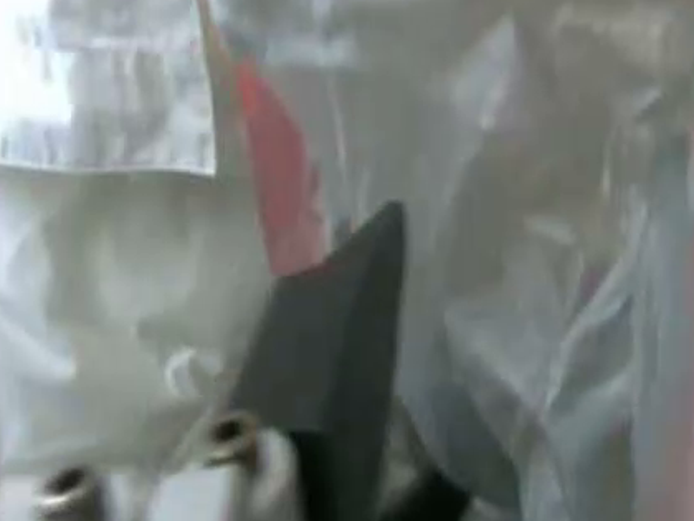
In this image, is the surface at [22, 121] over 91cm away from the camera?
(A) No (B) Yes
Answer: A
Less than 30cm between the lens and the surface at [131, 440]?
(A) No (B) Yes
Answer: A
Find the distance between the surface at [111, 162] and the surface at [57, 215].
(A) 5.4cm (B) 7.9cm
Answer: B
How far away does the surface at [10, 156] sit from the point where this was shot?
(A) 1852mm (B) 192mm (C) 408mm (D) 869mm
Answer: C
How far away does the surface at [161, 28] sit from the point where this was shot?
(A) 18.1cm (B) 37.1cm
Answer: B
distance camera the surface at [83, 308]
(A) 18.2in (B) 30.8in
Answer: A
